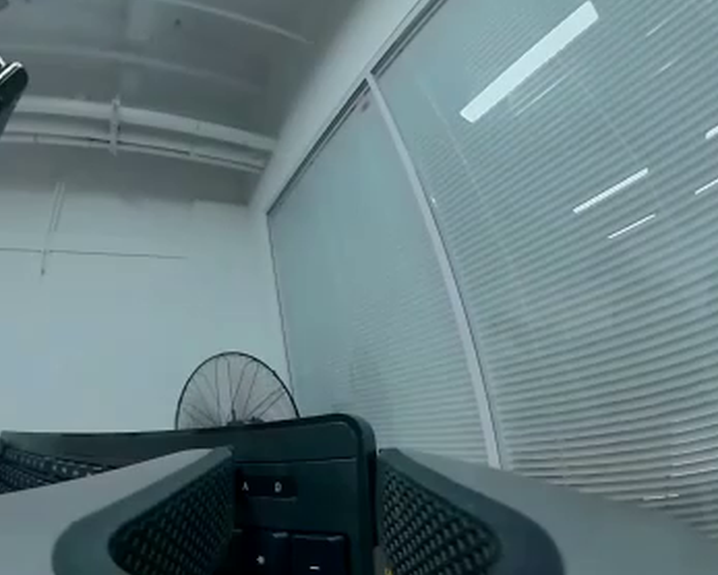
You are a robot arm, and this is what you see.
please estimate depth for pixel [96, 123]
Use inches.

48.3

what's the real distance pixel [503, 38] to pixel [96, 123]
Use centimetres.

189.6

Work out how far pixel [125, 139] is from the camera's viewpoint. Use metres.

1.364

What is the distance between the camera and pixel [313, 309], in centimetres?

145.2

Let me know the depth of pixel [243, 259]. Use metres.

1.925

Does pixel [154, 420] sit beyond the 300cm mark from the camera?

No

